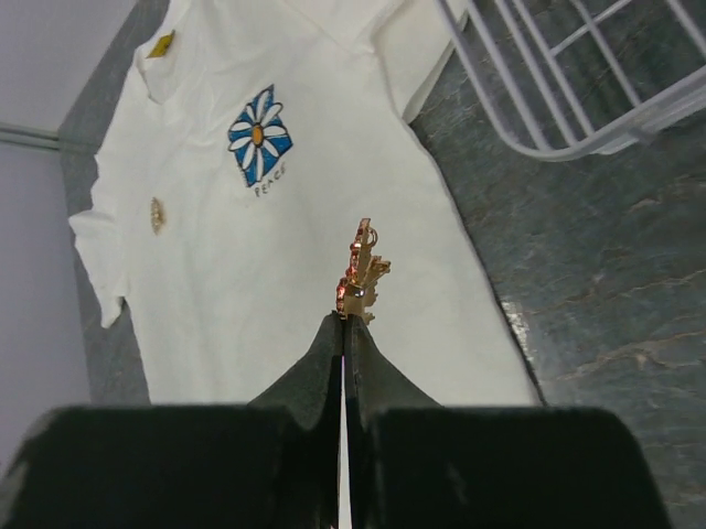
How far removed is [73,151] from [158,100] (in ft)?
1.09

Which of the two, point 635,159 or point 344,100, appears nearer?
point 635,159

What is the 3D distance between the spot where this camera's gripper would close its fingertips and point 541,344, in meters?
0.15

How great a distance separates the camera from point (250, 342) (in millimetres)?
423

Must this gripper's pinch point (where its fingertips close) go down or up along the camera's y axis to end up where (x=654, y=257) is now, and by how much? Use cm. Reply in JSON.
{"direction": "up", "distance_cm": 2.5}

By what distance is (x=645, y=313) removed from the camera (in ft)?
0.71

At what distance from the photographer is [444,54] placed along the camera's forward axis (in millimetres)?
279

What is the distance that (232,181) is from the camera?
437mm

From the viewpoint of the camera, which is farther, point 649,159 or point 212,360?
point 212,360

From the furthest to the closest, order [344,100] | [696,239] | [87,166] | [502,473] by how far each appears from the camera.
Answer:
[87,166]
[344,100]
[696,239]
[502,473]

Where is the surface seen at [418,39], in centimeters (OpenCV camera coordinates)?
(4.5, -15.1, 28.6)

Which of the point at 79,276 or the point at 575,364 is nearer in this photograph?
the point at 575,364

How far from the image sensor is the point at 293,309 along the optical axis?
0.38m

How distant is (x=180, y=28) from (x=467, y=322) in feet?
1.54

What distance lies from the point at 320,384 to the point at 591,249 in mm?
200

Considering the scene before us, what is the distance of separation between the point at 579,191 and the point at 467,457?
0.785 ft

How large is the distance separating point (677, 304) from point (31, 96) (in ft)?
3.08

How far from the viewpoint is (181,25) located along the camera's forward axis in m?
0.49

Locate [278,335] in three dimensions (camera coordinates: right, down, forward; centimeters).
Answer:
(-6.6, 6.4, 39.6)

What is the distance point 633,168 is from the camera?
217mm

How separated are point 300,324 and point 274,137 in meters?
0.17

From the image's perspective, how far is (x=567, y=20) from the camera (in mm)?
235

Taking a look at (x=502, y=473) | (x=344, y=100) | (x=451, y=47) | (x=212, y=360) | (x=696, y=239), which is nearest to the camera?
(x=502, y=473)

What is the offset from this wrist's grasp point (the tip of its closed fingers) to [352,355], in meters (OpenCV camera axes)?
(0.002, 0.001, -0.045)

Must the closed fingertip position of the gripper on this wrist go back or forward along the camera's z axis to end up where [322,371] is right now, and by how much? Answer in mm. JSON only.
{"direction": "back", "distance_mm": 55}

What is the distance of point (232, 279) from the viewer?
0.44 meters

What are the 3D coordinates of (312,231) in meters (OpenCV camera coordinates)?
(-0.032, -0.028, 0.364)
